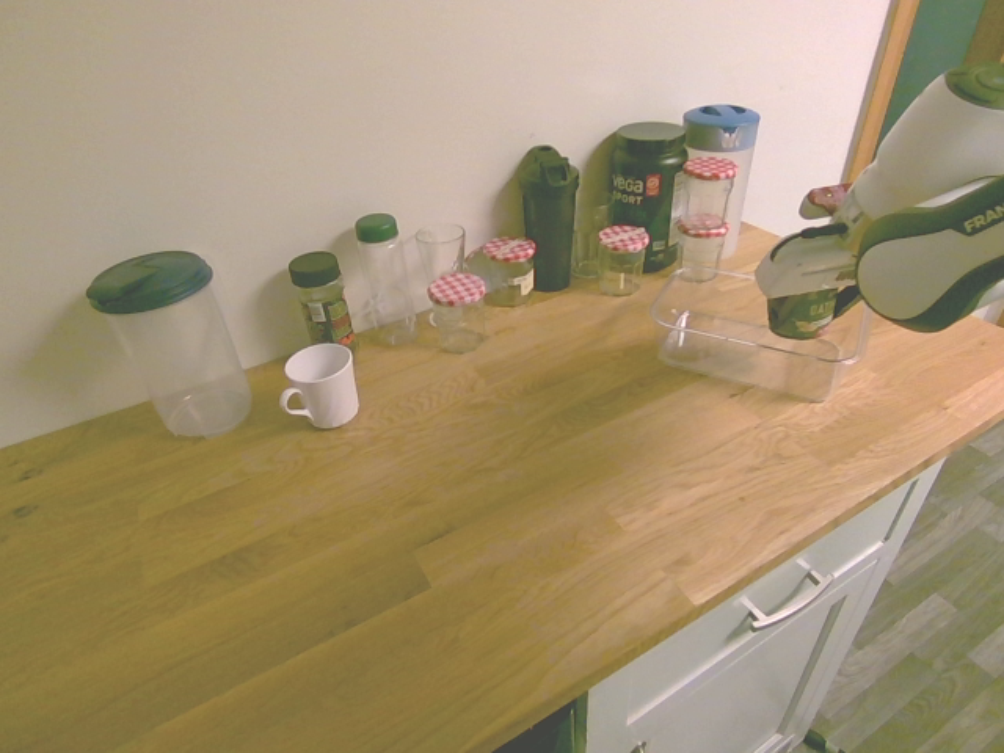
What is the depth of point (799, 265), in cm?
62.2
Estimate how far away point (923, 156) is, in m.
0.50
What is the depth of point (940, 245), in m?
0.43
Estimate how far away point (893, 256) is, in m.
0.46
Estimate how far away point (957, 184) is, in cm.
50.3
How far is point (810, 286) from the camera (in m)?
0.66
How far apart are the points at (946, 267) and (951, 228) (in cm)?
2.7
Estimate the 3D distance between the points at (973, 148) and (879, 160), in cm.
7.8
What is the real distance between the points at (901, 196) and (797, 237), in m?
0.09
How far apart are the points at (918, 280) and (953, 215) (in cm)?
5.0
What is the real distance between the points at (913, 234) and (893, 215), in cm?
3.0
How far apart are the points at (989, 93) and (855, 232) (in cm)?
15.5
